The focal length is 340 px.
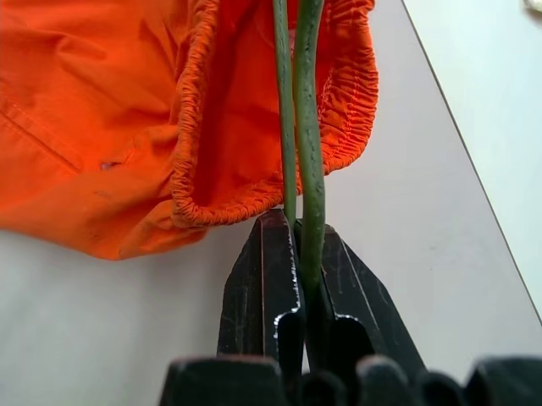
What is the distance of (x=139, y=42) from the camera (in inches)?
7.12

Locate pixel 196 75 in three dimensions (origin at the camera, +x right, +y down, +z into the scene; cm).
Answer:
(-2.0, -3.7, 9.9)

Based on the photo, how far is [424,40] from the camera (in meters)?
0.286

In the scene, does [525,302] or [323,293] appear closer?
[323,293]

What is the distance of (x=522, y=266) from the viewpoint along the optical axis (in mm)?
274

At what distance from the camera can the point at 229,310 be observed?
61 mm

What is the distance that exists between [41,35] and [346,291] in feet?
0.634

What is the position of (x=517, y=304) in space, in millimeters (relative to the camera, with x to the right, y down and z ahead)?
(202, 84, 264)

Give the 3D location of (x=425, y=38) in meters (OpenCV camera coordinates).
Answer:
(0.138, -0.140, 0.286)

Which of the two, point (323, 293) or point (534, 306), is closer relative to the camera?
point (323, 293)

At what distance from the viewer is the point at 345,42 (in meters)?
0.110

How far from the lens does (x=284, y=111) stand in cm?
8.5

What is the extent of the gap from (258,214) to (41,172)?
0.119 meters

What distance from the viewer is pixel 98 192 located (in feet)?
0.433

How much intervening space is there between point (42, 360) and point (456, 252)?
10.53 inches

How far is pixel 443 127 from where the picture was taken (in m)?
0.273

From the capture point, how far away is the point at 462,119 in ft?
0.927

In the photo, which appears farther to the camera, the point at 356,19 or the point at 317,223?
the point at 356,19

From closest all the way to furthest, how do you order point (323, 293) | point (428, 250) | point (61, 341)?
point (323, 293), point (61, 341), point (428, 250)

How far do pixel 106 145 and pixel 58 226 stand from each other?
0.055 m

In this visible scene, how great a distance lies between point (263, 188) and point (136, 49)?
0.421ft

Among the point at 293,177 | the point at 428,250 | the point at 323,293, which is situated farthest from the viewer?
the point at 428,250
